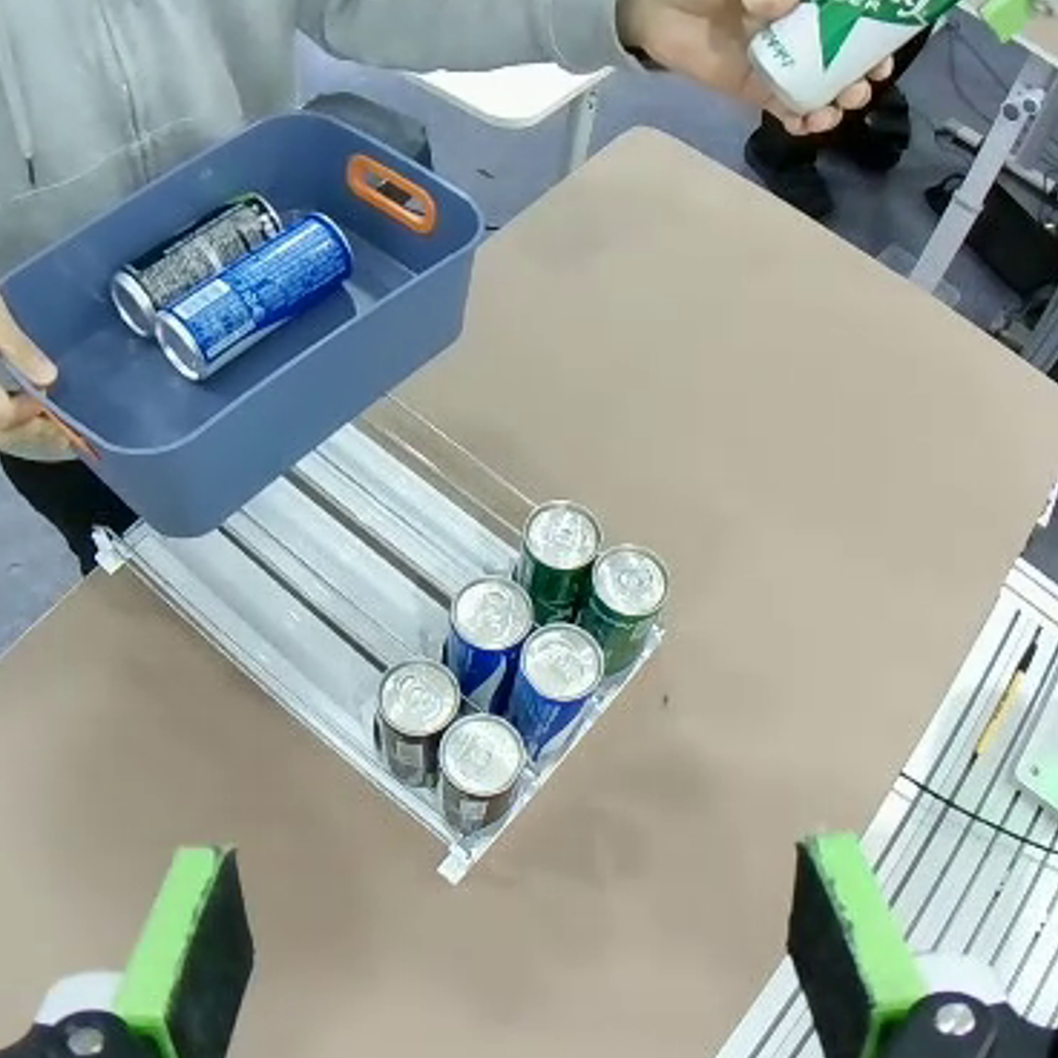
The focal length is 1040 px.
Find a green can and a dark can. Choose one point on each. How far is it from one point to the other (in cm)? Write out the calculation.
Green can: pixel (628, 573), depth ≈ 66.9 cm
Dark can: pixel (245, 225), depth ≈ 65.0 cm
Offset in the image plane ≈ 34.2 cm
Depth offset = 66.9 − 65.0 = 1.9 cm
Total distance = √(offset in the image plane² + depth offset²) = √(34.2² + 1.9²) = 34.3 cm
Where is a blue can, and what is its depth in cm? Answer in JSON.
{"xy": [277, 283], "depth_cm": 62.9}
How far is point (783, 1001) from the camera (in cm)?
79.5
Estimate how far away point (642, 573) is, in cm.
67.3
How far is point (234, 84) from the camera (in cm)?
69.6
